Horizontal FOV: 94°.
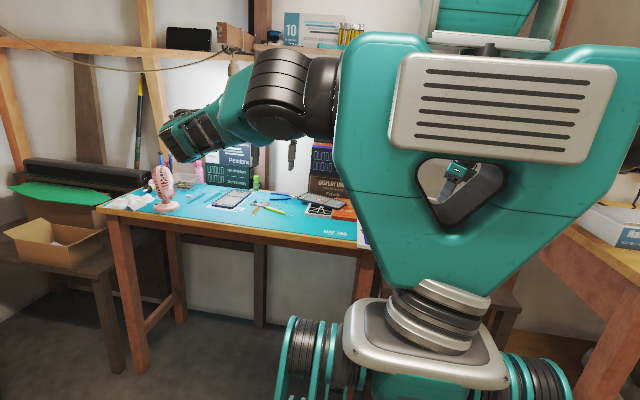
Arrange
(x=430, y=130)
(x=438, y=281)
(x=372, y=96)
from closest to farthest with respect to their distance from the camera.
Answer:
(x=430, y=130), (x=372, y=96), (x=438, y=281)

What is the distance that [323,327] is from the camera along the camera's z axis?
0.451m

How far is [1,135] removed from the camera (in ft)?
4.105

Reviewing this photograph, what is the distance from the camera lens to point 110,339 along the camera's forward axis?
1.089 meters

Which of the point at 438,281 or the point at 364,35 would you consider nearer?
the point at 364,35

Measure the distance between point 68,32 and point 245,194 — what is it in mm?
911

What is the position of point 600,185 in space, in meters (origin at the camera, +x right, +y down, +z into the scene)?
(0.290, -0.015, 0.310)

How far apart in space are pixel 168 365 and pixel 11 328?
75.6cm

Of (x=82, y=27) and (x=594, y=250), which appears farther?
(x=82, y=27)

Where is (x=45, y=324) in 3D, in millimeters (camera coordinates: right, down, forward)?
(-1232, 559, 1346)

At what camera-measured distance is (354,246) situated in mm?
824

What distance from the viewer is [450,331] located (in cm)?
37.2

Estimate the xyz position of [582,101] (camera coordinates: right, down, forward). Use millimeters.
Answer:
(229, -86, 262)

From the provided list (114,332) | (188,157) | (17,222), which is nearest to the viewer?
(188,157)

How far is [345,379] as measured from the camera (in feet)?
1.367

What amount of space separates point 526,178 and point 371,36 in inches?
8.66

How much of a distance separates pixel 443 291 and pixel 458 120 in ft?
0.677

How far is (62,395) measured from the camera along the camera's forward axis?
1.062 meters

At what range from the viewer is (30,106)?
1.255m

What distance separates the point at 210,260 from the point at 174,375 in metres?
0.463

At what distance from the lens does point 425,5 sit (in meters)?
0.324

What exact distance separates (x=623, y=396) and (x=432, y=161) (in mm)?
926

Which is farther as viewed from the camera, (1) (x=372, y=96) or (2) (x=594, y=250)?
(2) (x=594, y=250)
